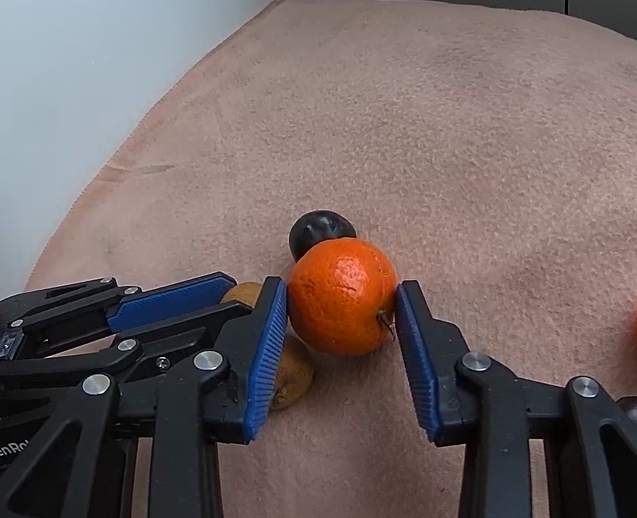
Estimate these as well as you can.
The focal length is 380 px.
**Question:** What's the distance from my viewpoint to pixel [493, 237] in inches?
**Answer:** 5 inches

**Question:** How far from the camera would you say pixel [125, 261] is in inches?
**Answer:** 9 inches

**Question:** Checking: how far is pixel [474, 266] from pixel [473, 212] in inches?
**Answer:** 1 inch

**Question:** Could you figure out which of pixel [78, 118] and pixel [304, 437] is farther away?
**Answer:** pixel [78, 118]

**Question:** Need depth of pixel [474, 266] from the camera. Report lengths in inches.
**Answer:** 5 inches

